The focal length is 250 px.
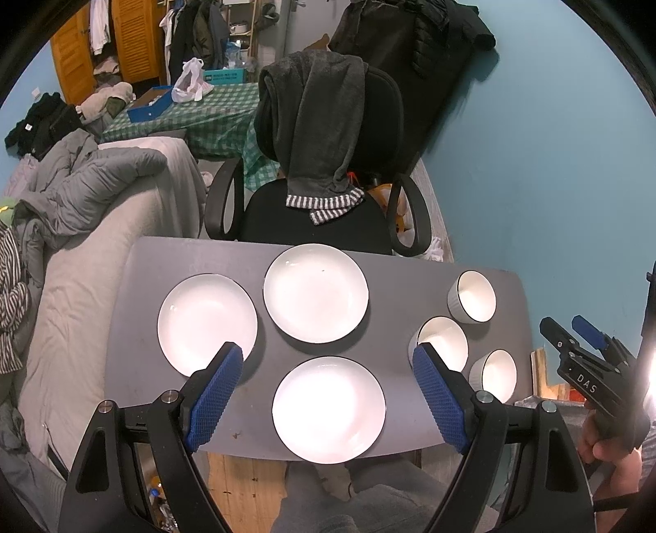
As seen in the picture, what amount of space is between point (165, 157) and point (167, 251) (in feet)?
1.922

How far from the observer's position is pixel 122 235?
616mm

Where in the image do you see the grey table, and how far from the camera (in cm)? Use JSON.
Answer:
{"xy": [393, 287], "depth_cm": 44.6}

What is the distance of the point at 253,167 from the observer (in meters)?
1.293

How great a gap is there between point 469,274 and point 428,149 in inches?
31.94

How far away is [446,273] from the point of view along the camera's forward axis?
480mm

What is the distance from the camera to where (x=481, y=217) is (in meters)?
0.677

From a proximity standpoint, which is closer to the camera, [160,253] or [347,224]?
[160,253]

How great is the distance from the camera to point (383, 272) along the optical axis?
17.91 inches

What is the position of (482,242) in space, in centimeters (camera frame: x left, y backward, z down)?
(-49.7, -67.8, -10.8)

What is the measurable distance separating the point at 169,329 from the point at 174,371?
68mm

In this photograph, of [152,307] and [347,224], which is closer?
[152,307]

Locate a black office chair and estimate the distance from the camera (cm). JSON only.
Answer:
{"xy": [287, 227], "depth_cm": 70.5}

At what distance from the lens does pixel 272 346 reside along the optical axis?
369mm

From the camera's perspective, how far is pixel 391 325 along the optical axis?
416mm

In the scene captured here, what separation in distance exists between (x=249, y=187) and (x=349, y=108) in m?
0.875

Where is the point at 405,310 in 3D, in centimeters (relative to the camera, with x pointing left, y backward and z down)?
(-14.3, -43.1, 6.2)

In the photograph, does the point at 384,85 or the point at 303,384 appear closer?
the point at 303,384

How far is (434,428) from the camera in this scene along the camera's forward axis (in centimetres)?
35.0
